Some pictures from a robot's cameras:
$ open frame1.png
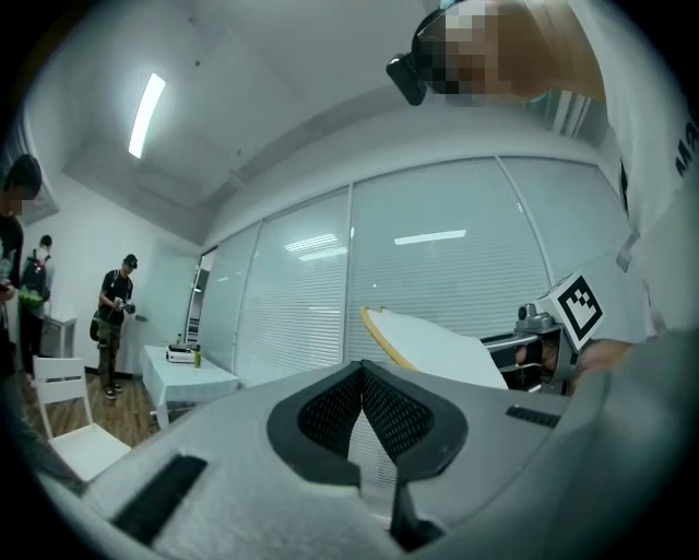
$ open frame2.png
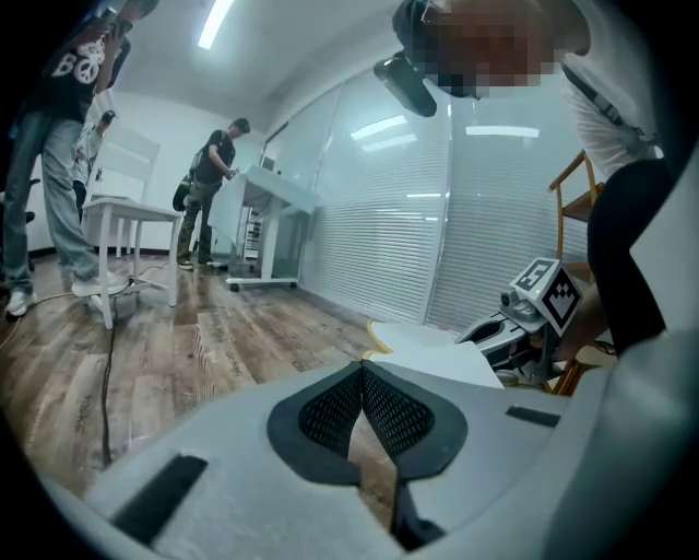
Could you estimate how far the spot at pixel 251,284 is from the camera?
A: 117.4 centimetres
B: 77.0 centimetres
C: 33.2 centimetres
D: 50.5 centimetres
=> A: 117.4 centimetres
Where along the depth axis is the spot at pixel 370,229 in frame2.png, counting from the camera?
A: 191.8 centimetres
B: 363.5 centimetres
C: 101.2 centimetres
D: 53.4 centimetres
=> C: 101.2 centimetres
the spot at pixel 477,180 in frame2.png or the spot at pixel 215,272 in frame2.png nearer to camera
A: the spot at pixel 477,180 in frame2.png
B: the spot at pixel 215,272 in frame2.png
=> A: the spot at pixel 477,180 in frame2.png
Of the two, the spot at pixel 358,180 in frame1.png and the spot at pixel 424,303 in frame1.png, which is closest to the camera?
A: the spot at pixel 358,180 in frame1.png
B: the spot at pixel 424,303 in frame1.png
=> B: the spot at pixel 424,303 in frame1.png
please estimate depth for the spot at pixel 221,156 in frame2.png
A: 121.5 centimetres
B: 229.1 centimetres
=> A: 121.5 centimetres
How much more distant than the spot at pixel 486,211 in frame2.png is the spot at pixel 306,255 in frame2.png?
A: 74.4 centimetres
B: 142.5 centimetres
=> A: 74.4 centimetres
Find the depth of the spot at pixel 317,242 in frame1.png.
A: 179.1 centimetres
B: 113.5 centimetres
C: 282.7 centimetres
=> B: 113.5 centimetres
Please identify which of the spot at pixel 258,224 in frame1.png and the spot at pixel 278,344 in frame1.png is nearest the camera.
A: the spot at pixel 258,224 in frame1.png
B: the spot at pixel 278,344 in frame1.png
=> B: the spot at pixel 278,344 in frame1.png
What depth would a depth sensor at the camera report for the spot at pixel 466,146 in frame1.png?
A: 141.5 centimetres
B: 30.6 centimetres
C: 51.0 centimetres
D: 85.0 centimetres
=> D: 85.0 centimetres
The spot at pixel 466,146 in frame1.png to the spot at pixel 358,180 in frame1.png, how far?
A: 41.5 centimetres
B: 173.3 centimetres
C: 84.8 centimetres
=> C: 84.8 centimetres
